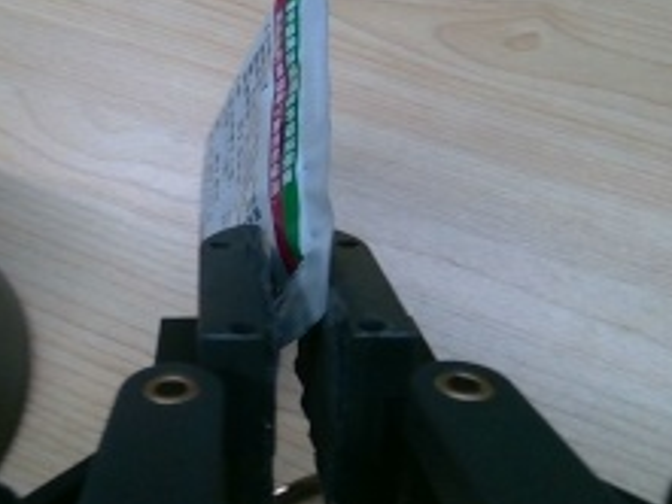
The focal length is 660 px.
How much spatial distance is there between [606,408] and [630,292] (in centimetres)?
2.8

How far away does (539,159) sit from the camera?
17.7 centimetres

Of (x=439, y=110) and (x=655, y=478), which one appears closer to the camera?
(x=655, y=478)

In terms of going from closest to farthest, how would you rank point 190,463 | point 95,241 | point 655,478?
point 190,463 < point 655,478 < point 95,241

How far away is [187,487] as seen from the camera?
0.055 m

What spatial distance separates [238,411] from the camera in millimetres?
74

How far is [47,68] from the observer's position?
19.2 centimetres

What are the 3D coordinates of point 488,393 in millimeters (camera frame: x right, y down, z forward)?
(15, 15, 73)

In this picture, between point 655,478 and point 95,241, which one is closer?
point 655,478

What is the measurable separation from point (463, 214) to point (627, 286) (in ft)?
0.129

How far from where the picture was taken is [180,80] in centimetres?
18.9

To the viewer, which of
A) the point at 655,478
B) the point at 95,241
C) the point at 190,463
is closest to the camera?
the point at 190,463

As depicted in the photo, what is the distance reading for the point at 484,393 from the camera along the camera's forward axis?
0.238ft

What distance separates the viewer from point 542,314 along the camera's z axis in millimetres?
160

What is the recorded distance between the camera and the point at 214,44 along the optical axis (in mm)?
194

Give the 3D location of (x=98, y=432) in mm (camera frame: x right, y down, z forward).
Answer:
(-55, 42, 148)

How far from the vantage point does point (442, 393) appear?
0.235 feet

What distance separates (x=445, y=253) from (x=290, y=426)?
0.057 metres

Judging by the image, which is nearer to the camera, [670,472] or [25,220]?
[670,472]

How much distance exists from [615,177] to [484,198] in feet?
0.104

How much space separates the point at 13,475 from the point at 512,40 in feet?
0.563

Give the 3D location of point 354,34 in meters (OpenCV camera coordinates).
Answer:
(0.005, -0.063, 0.194)

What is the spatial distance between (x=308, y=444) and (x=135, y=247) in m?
0.067
